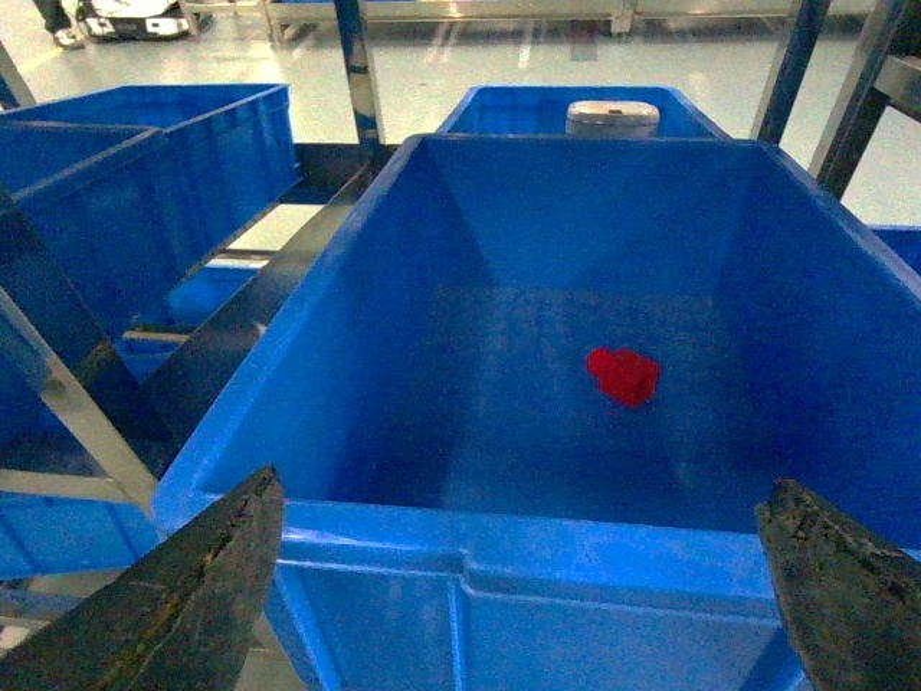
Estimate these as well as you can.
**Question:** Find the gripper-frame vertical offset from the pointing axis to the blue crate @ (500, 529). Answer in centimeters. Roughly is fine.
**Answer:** 7 cm down

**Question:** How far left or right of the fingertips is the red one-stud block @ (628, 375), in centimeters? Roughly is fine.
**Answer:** 12 cm to the right

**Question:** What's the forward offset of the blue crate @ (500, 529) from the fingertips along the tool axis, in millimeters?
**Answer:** 59 mm

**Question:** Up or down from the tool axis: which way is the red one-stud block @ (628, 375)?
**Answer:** down

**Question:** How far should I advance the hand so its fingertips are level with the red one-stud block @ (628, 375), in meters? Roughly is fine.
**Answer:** 0.33 m

